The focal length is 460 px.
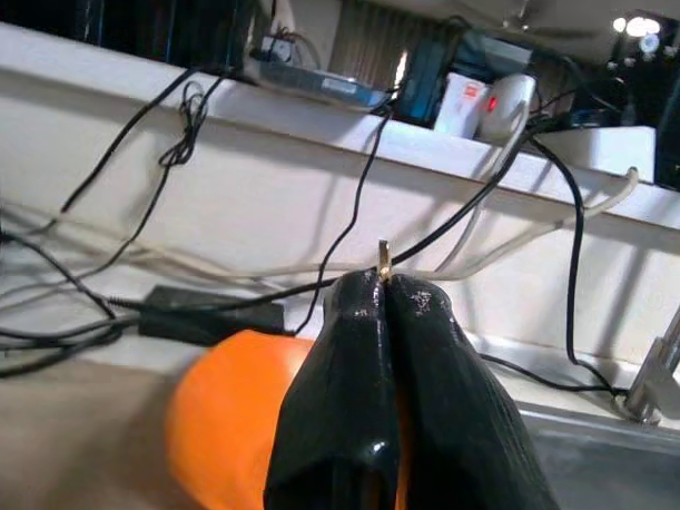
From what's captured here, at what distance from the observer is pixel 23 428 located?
0.29 m

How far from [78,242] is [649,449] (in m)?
0.62

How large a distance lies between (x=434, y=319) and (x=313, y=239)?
1.314 feet

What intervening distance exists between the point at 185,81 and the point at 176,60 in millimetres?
69

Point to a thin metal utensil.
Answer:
[384, 254]

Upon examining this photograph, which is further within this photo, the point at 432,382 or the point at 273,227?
the point at 273,227

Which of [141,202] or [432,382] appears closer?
[432,382]

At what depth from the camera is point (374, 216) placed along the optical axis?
47.6 cm

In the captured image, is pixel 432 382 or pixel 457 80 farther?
pixel 457 80

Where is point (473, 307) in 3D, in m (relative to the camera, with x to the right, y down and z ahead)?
(0.153, 0.061, 0.512)

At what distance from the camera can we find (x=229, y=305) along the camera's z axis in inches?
17.37

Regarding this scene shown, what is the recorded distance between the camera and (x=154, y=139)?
0.44 meters

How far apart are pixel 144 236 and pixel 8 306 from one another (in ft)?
0.43

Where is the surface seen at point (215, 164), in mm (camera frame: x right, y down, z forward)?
(-125, -91, 452)

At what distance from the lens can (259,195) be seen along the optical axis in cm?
46.0

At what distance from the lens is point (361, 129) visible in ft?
1.41

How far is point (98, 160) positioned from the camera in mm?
447

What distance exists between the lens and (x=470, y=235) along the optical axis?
0.48 meters
